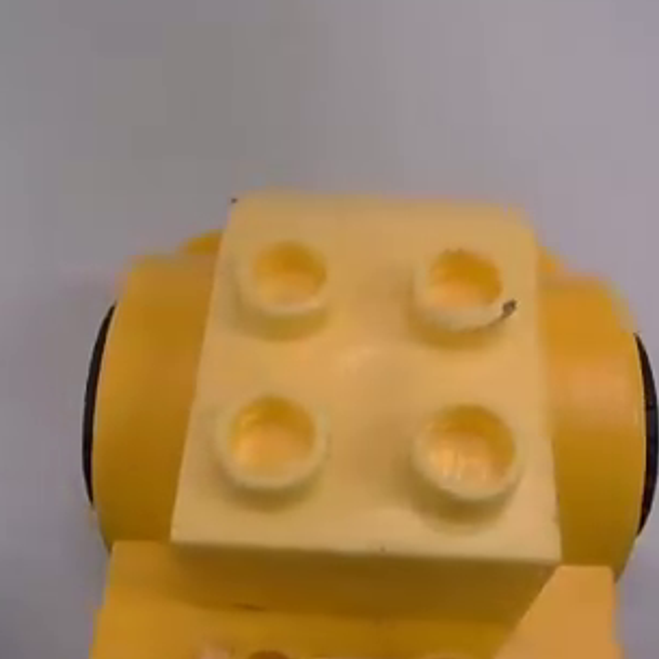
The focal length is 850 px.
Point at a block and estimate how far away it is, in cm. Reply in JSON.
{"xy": [366, 474], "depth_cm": 7.3}
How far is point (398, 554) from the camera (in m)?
0.07
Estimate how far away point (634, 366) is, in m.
0.09
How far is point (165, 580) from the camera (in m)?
0.08
